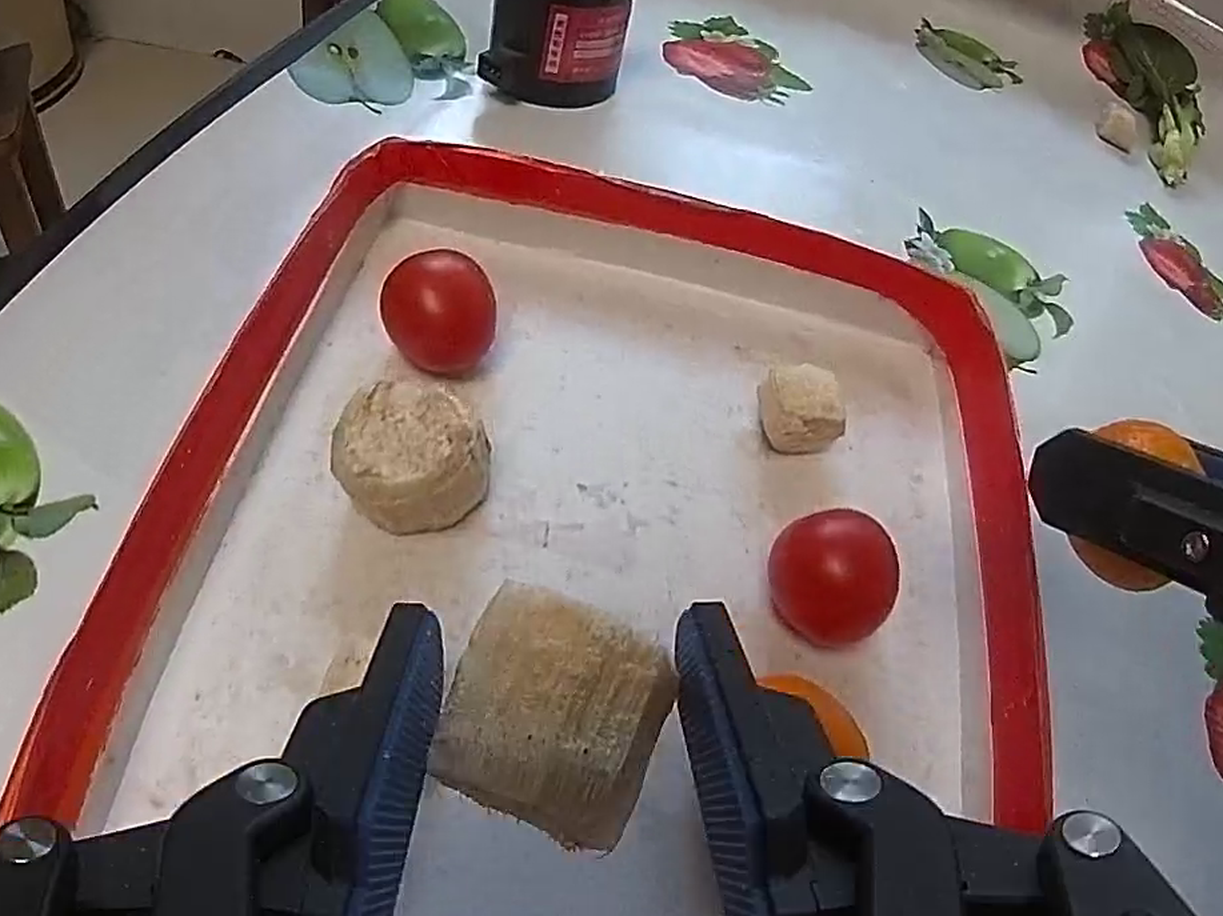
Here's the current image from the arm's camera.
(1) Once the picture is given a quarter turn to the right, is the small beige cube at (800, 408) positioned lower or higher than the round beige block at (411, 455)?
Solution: Lower
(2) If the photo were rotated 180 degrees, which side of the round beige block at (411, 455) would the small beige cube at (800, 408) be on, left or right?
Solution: Left
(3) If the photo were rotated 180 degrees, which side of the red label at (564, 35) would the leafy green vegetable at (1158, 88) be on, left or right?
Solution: Left
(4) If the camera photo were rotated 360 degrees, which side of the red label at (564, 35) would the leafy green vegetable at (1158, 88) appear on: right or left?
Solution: Right
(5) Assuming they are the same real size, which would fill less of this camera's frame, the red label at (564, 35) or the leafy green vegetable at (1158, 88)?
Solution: The leafy green vegetable
